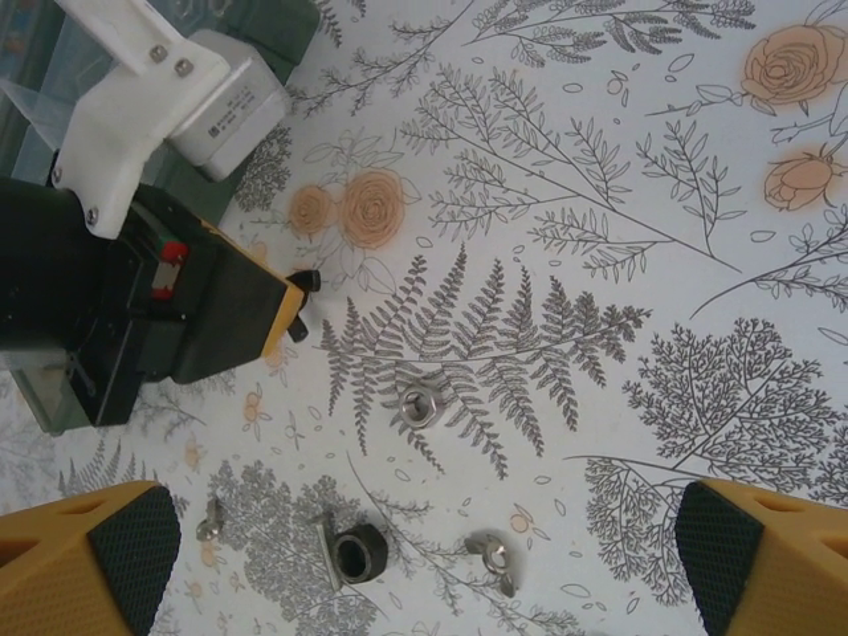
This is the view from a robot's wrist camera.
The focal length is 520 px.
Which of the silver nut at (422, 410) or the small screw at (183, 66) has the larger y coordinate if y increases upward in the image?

the small screw

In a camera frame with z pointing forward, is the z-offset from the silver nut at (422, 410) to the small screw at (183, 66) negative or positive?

negative

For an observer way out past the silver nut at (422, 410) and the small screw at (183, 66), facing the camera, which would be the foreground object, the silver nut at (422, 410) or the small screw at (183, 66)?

the silver nut

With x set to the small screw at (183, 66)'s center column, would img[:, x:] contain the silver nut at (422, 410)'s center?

yes

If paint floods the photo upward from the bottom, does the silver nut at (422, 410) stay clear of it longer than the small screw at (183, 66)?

no

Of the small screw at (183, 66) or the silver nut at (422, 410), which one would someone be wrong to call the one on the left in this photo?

the silver nut

